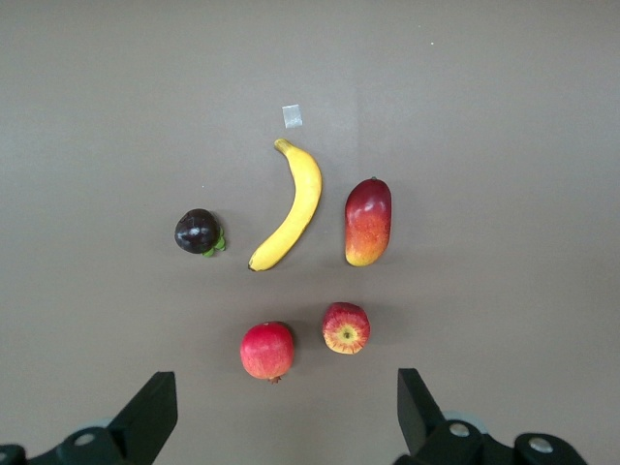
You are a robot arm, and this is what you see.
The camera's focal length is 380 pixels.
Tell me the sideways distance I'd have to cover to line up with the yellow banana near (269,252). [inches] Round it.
2 inches to the left

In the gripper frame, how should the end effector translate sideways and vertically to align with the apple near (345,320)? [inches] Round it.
2 inches to the right / 3 inches down

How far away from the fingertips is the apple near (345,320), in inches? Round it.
about 14 inches

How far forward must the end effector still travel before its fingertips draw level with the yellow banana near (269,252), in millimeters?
about 361 millimeters

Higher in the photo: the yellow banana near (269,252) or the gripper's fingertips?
the yellow banana near (269,252)

